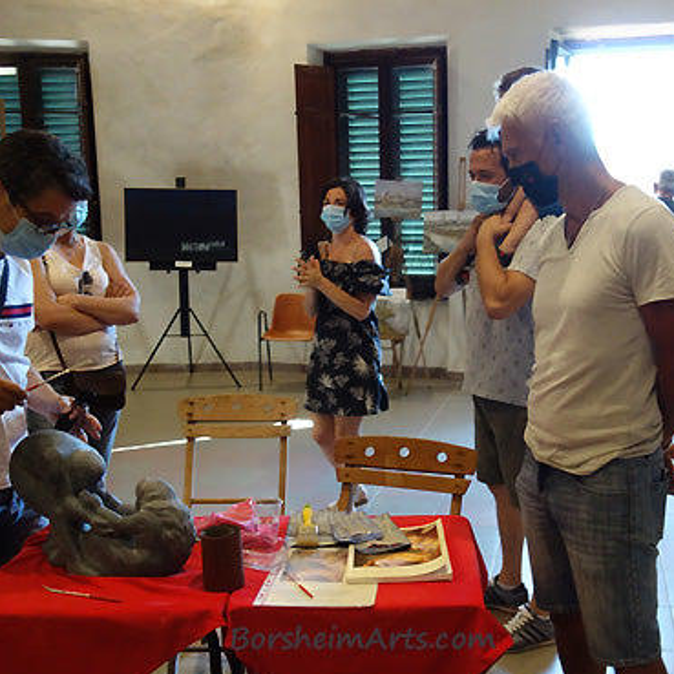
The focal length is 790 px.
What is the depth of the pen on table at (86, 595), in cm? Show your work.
Endpoints: (43, 588), (120, 601)
Actual size ≈ 15.8 cm
Size in the image = √((120 − 43)² + (601 − 588)²) = 78 px
Distance = focal length × actual size ÷ size in the image = 790 × 15.8 ÷ 78 = 160.0 cm
